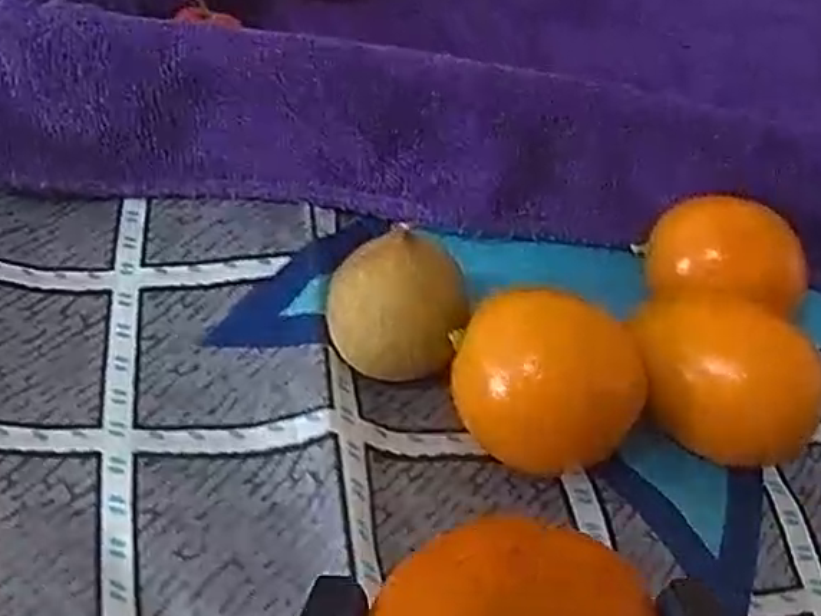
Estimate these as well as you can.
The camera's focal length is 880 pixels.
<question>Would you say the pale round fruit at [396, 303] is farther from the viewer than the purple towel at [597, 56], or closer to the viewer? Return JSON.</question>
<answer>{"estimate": "closer"}</answer>
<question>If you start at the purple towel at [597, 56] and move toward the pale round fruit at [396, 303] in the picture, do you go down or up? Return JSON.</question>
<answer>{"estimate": "down"}</answer>
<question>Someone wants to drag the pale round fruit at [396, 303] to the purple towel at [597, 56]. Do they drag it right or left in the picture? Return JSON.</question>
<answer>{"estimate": "right"}</answer>
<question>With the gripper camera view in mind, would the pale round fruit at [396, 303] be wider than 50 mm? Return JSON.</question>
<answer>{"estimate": false}</answer>
